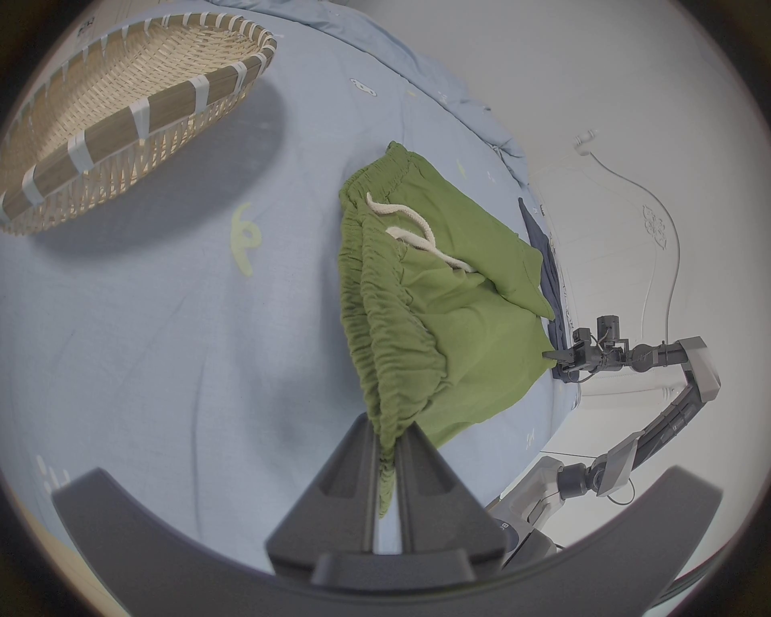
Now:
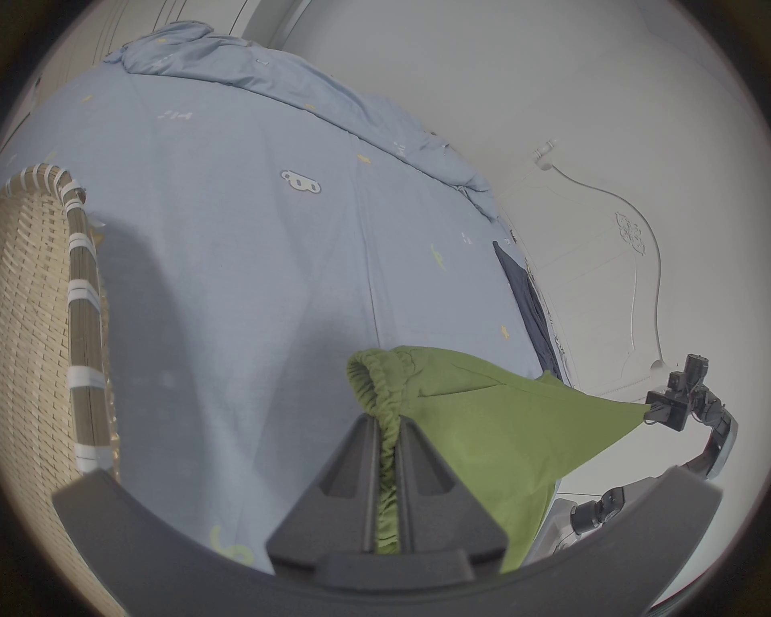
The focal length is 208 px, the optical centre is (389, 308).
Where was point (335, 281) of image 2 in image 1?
[379, 135]
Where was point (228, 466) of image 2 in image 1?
[279, 175]
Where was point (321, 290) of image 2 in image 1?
[370, 134]
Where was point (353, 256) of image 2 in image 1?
[394, 132]
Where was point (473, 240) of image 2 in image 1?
[498, 183]
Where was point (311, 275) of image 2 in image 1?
[365, 126]
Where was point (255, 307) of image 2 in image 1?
[327, 122]
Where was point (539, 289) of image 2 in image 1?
[559, 264]
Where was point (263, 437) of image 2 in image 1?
[311, 172]
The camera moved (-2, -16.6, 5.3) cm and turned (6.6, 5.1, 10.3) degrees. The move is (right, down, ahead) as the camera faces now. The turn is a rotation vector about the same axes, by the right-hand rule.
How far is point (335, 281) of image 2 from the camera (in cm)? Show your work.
In image 1: (379, 135)
Lens distortion: too large to triangulate
Estimated depth ≈ 19.0 cm
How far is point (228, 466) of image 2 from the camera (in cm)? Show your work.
In image 1: (279, 175)
Lens distortion: too large to triangulate
Estimated depth ≈ 8.4 cm
